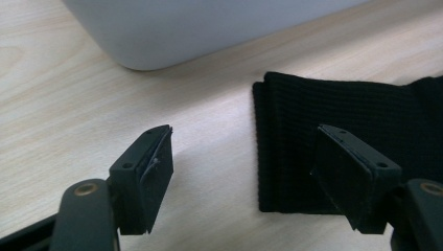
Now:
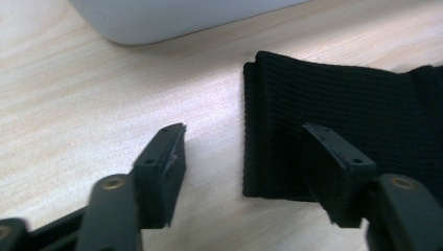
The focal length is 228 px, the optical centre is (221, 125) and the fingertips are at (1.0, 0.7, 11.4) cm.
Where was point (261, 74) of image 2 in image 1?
[270, 93]
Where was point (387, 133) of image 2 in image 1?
[394, 144]
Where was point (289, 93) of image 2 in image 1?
[298, 110]
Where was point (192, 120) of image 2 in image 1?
[207, 140]
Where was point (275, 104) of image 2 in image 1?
[285, 121]
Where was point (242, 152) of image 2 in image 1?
[256, 168]
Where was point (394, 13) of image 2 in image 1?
[391, 27]
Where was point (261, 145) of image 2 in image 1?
[273, 161]
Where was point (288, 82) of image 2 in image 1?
[296, 99]
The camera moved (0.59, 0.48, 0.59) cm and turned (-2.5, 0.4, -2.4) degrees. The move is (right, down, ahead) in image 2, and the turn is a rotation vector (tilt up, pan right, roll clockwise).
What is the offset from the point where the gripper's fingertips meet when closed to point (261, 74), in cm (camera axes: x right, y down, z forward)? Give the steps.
In image 1: (270, 93)
Lens distortion: small
Without the rotation = (270, 93) rotated by (2.5, -0.4, 2.4) degrees = (270, 85)
Shift in y = 85 - 74 = 11 px
Pixels from centre = 85 - 125 = -40 px
Depth = (focal length * move down - pixels from centre * move ahead) / shift = (228 * 0.48 - (-40) * 0.59) / 11 = (109.44 - (-23.6)) / 11 = 133.04 / 11 = 12.1 cm
Right of the camera = (x - centre x) * depth / focal length = (261 - 221) * 12.1 / 228 = 2.1 cm
Down from the camera = (y - centre y) * depth / focal length = (74 - 125) * 12.1 / 228 = -2.7 cm
From the fingertips = (right, down, depth) - fingertips = (2.1, -2.7, 12.1) - (1.0, 0.7, 11.4) = (1.1, -3.4, 0.7) cm
Between the fingers? no
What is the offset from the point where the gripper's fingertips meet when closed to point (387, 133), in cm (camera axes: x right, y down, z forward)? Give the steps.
In image 1: (394, 144)
Lens distortion: small
Without the rotation = (394, 144) rotated by (2.5, -0.4, 2.4) degrees = (390, 141)
Shift in y = 141 - 133 = 8 px, too small to triangulate
Depth ~ 12.9 cm
Right of the camera = (x - centre x) * depth / focal length = (387 - 221) * 12.9 / 228 = 9.4 cm
Down from the camera = (y - centre y) * depth / focal length = (133 - 125) * 12.9 / 228 = 0.5 cm
From the fingertips = (right, down, depth) - fingertips = (9.4, 0.5, 12.9) - (1.0, 0.7, 11.4) = (8.4, -0.2, 1.5) cm
Between the fingers? no
